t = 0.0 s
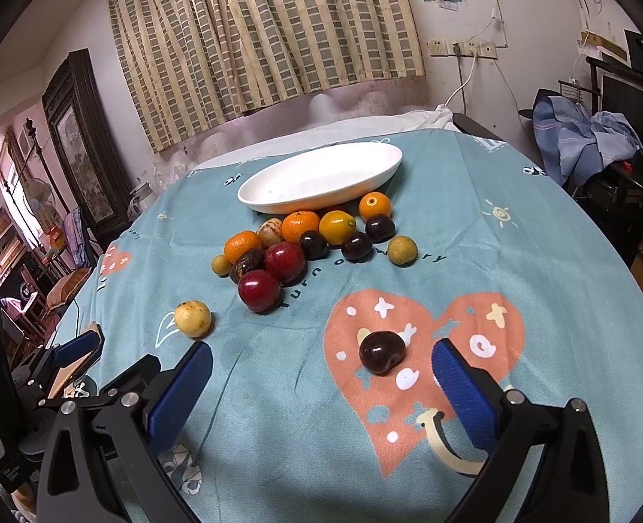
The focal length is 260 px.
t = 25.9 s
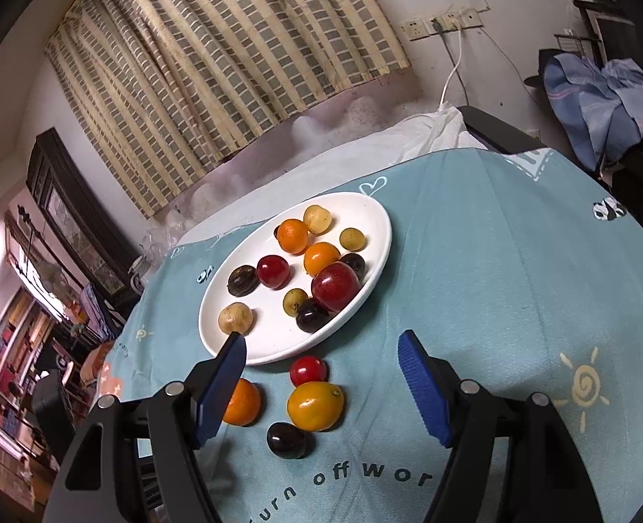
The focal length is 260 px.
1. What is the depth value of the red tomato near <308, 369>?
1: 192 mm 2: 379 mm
1
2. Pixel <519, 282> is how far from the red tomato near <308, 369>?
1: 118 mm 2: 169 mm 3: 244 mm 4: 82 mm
2
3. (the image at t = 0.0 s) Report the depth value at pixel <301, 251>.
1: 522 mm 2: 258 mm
2
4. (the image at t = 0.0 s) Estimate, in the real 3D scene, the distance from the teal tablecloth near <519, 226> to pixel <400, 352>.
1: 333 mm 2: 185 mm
2
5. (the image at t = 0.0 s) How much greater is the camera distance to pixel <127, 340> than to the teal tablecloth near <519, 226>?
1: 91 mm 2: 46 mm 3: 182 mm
2
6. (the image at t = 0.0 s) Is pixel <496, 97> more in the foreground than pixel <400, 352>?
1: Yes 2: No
2
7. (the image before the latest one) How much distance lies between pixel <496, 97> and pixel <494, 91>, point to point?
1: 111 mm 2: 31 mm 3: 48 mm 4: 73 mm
2
